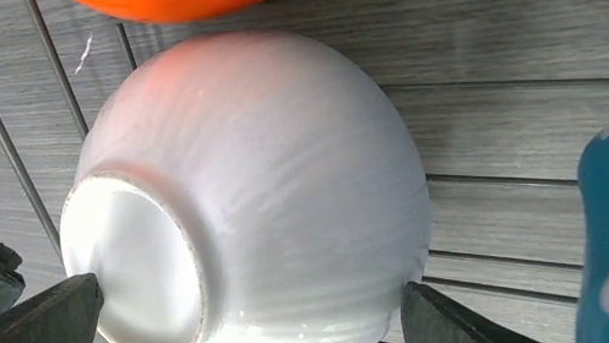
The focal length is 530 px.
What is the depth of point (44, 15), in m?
0.24
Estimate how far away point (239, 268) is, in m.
0.13
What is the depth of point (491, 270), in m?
0.21
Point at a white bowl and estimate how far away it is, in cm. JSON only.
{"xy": [246, 211], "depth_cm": 12.5}
